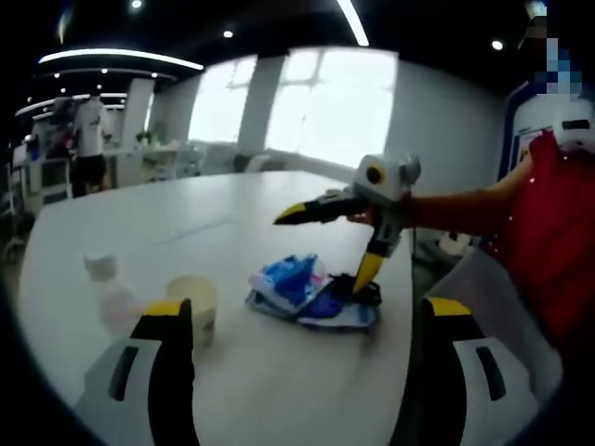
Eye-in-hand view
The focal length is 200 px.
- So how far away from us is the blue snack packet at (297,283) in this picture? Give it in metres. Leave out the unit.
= 0.328
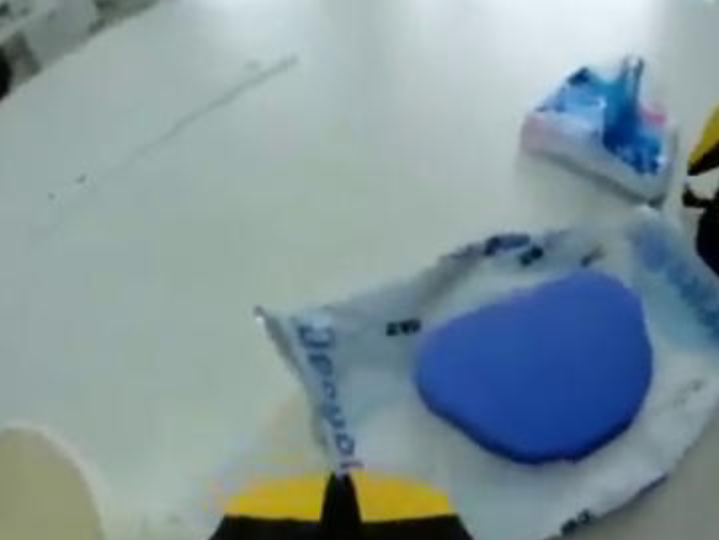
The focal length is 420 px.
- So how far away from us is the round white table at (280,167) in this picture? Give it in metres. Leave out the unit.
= 0.268
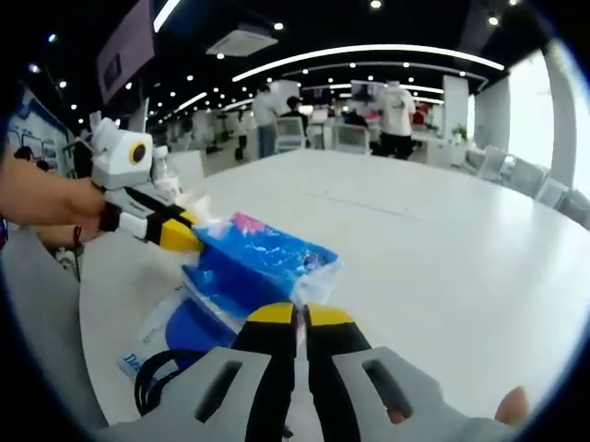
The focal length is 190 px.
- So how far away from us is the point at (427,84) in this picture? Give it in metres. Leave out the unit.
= 3.355
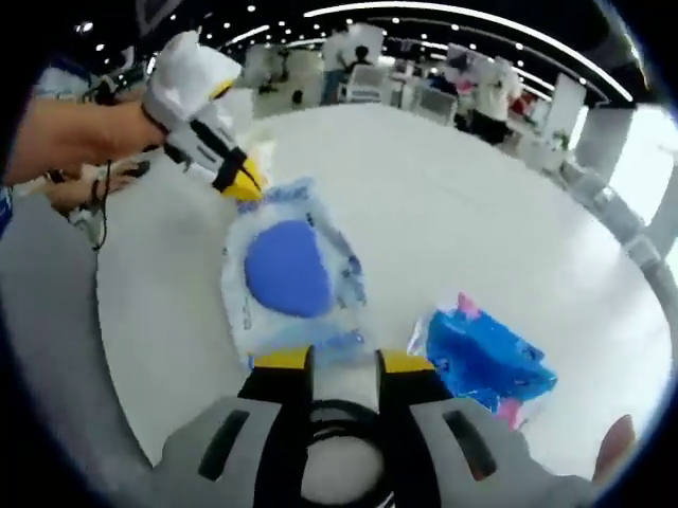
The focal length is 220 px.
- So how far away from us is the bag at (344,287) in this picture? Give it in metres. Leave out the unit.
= 0.203
